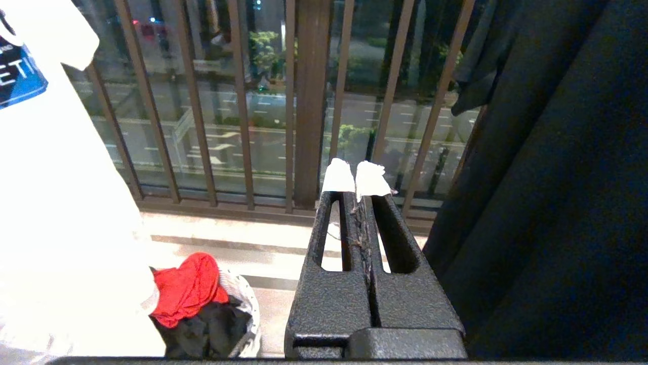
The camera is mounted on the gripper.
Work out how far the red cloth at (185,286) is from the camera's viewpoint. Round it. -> 84 cm
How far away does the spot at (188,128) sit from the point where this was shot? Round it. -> 101 cm
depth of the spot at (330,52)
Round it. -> 81 cm
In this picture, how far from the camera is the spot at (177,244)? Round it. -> 115 cm
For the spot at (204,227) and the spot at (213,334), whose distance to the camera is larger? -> the spot at (204,227)
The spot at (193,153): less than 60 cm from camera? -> no
